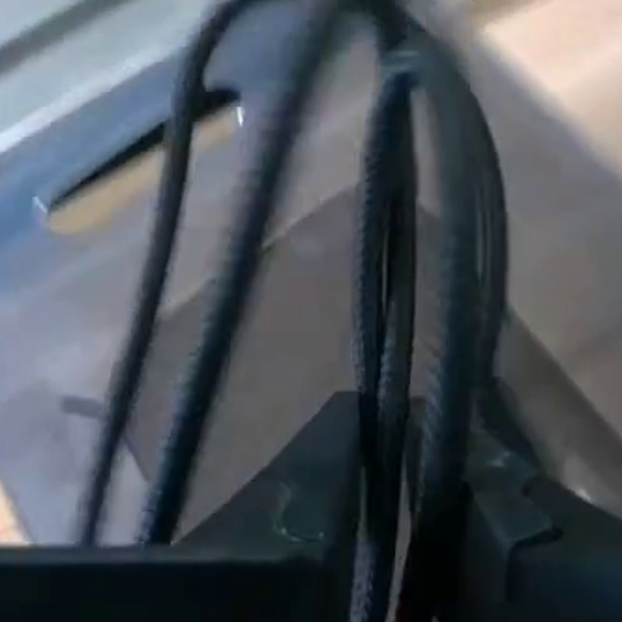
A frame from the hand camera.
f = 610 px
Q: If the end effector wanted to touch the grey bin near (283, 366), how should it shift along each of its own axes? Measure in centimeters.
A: Go 2.4 centimeters left, 2.8 centimeters down and 8.4 centimeters forward.
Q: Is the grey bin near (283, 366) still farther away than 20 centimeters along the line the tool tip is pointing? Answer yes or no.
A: no
